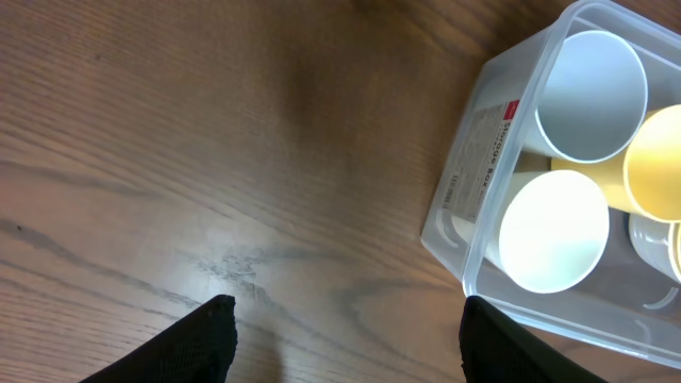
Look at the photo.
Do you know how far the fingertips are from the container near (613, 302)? The container near (613, 302) is 0.36 m away.
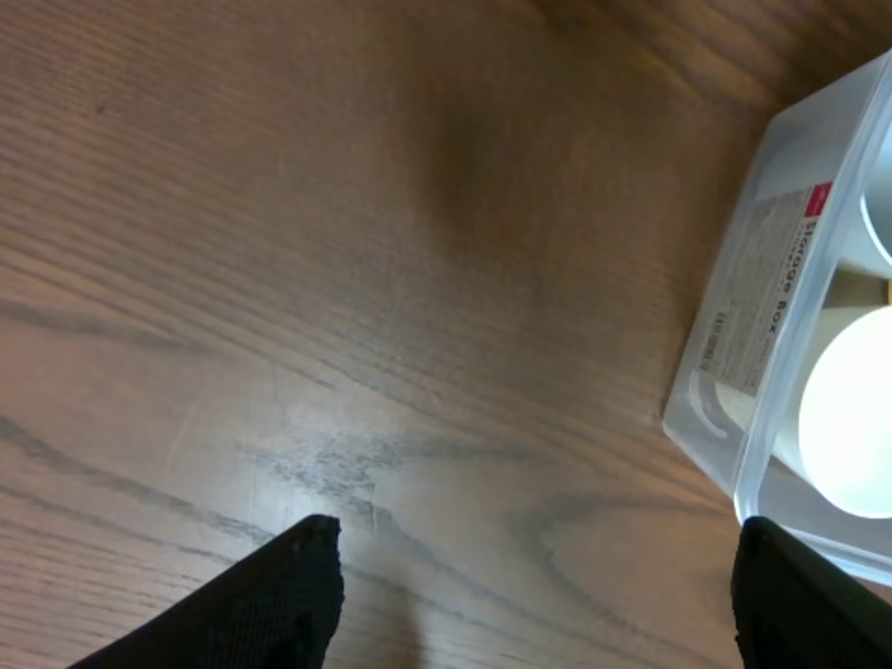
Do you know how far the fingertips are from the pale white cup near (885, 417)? The pale white cup near (885, 417) is 0.18 m away.
